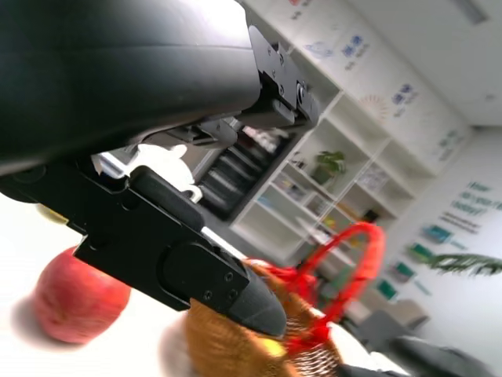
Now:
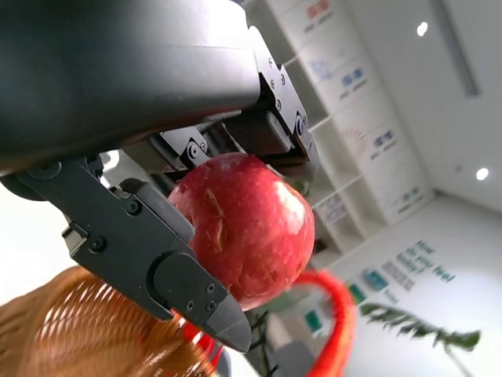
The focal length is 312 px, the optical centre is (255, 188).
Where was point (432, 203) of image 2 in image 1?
[474, 141]
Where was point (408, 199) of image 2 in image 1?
[446, 145]
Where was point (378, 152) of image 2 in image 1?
[402, 109]
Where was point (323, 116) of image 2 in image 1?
[335, 92]
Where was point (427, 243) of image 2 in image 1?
[480, 183]
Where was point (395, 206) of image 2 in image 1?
[435, 155]
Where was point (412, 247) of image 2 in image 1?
[465, 190]
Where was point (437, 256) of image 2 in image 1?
[494, 192]
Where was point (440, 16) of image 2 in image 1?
out of view
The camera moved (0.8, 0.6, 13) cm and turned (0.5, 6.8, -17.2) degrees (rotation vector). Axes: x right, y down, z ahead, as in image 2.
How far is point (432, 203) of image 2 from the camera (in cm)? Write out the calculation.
In image 1: (474, 141)
Lens distortion: small
With the camera's turn undone = (474, 141) rotated by (-0.5, -6.8, 17.2) degrees = (426, 204)
Parallax in x = 426 - 432 = -6 px, too small to triangulate
Depth ≈ 359.7 cm
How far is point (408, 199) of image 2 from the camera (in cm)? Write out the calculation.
In image 1: (446, 145)
Lens distortion: small
With the camera's turn undone = (446, 145) rotated by (-0.5, -6.8, 17.2) degrees = (402, 200)
Parallax in x = 402 - 408 = -6 px, too small to triangulate
Depth ≈ 364.4 cm
